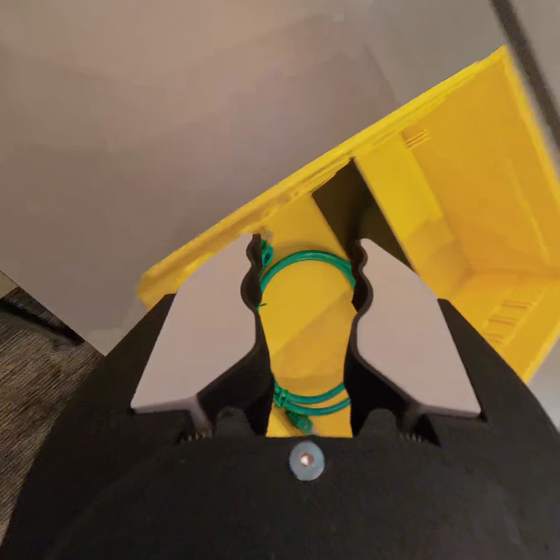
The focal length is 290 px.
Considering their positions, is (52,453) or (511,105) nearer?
(52,453)

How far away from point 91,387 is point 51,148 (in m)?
0.20

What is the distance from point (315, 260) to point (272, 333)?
0.242 ft

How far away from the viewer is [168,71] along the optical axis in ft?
0.71

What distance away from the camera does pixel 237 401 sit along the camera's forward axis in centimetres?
7.3

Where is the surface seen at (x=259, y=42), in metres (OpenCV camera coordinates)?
(-0.016, -0.202, 0.236)

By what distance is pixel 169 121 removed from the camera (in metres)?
0.22

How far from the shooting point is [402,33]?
28.2cm

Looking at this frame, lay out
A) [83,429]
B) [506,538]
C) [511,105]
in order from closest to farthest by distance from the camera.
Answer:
[506,538]
[83,429]
[511,105]

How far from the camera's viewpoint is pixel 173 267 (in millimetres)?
134

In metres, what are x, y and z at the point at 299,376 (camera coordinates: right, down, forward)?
(0.019, 0.082, 0.254)

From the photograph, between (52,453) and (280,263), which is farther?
(280,263)

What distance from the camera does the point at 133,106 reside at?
0.21 metres

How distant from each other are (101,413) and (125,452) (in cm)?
1.1

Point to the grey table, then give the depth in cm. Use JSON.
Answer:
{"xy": [147, 86], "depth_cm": 21.2}

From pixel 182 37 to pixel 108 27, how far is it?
48mm

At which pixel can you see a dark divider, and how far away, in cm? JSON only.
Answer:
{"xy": [349, 201], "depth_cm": 21.0}

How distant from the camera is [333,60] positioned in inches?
10.17

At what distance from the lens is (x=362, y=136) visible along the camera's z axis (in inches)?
5.88
